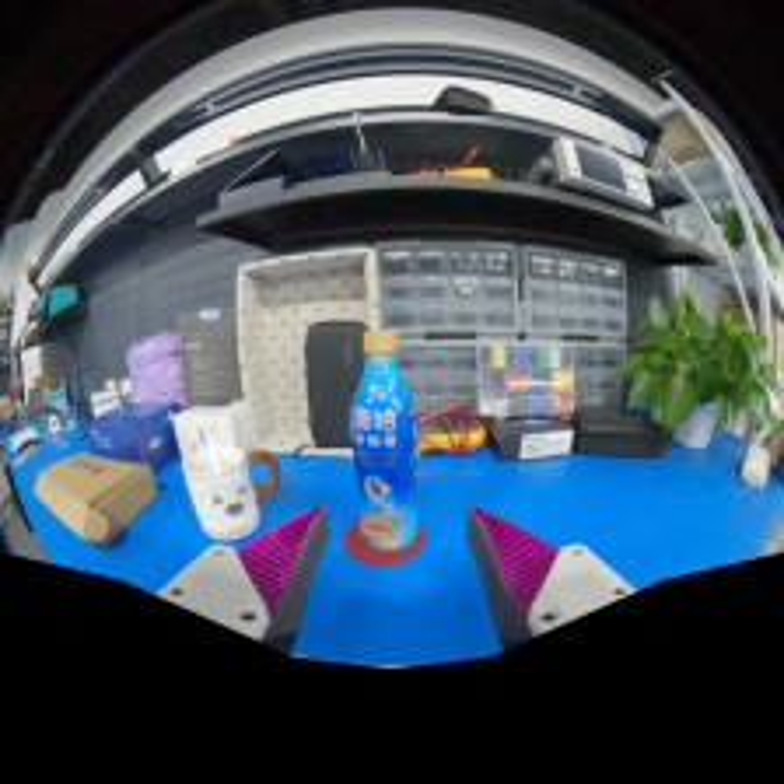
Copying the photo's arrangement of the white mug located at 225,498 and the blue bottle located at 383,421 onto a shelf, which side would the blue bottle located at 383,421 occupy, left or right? right
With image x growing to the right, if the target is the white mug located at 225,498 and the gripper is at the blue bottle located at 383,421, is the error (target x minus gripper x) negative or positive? negative
